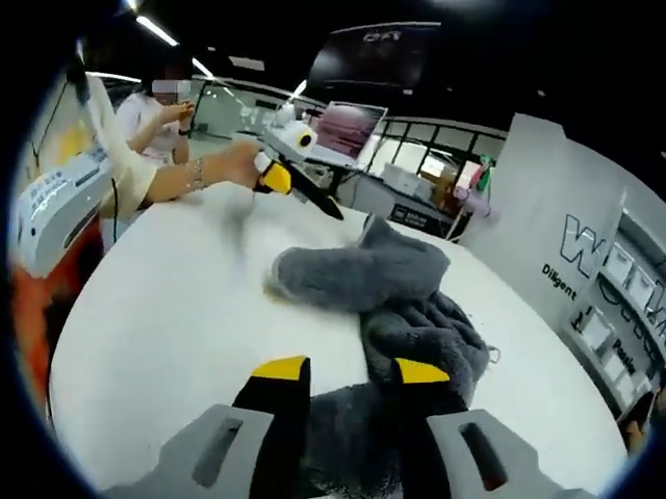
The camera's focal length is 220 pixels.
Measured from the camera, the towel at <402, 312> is 26.0 centimeters away.
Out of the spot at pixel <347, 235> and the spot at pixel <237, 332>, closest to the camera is the spot at pixel <237, 332>.
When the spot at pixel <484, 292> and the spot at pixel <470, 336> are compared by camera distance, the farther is the spot at pixel <484, 292>.
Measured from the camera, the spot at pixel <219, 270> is 23.0 centimeters away.
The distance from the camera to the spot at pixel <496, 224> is 214.4 centimeters.
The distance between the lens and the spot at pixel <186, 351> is 13.1 centimeters.
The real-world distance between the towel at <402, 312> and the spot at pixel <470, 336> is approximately 9.3 centimeters.
